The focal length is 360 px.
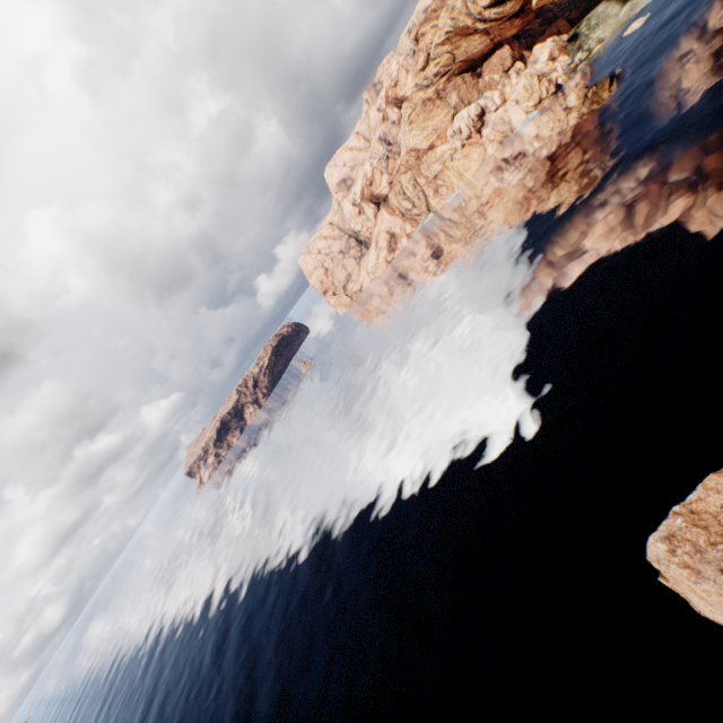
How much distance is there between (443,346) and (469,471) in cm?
2558

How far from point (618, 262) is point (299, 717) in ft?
187

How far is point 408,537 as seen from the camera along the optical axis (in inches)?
1545

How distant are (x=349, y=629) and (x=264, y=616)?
23.3 m

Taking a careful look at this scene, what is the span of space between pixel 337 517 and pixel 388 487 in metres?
11.6

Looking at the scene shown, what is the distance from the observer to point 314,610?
45.2 metres

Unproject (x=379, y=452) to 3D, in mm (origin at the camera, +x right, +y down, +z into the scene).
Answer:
(2693, 13985, 55594)

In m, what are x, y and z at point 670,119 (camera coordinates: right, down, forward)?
(38.59, -30.27, 45.16)

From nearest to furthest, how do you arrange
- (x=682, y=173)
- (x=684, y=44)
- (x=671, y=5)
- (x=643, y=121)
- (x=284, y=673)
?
(x=682, y=173)
(x=284, y=673)
(x=643, y=121)
(x=684, y=44)
(x=671, y=5)

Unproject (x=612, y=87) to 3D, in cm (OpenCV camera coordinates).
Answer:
(4493, -4897, 6462)

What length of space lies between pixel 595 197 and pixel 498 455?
38.3 meters

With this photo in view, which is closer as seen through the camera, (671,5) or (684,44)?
(684,44)

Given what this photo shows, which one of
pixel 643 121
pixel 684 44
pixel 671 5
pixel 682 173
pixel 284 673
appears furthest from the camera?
pixel 671 5

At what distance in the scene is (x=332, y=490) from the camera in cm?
6072

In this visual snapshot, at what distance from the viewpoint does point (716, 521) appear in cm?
1914

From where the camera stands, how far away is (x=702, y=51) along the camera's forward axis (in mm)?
48312

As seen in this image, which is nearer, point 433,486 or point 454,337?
point 433,486

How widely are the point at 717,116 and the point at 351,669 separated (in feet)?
223

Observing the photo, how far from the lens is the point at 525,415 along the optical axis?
35844mm

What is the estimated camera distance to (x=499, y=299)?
53.0 meters

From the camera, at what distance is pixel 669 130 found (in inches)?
1730

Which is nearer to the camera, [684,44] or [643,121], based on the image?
[643,121]

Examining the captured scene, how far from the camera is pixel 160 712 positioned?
64375 mm
